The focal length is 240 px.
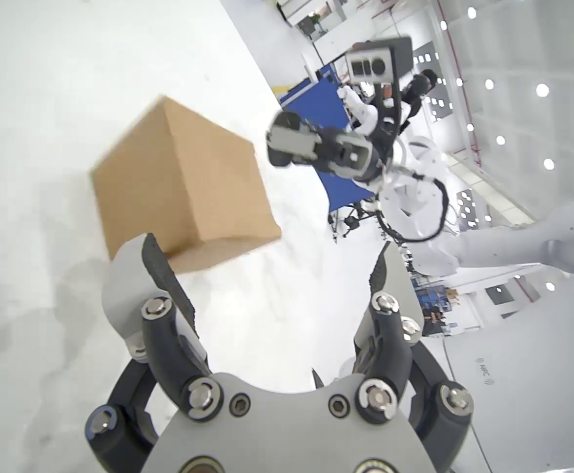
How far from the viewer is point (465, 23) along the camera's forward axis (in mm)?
4630

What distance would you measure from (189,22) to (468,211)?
7603 millimetres

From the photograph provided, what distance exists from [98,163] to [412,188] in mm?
319

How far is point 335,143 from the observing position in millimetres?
242

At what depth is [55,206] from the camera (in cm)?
12.6

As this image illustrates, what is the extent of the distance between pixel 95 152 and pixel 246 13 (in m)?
4.408

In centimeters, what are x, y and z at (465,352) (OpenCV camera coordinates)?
(27.2, 17.7, 33.5)

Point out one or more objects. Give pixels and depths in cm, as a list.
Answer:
- carton [179,184]: 11.6 cm

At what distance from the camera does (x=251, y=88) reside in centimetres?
47.3

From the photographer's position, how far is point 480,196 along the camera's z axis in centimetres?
590.4

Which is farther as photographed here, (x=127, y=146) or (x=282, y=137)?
(x=282, y=137)

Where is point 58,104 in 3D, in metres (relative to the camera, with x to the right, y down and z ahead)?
(-0.151, -0.088, 0.145)

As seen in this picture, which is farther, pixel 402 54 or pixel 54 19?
pixel 402 54

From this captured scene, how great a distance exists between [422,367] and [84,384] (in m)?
0.155

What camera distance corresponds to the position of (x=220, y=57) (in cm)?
39.4

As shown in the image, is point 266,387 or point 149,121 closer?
point 149,121

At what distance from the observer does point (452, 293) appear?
19.642 ft

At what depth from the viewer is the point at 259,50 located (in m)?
3.184
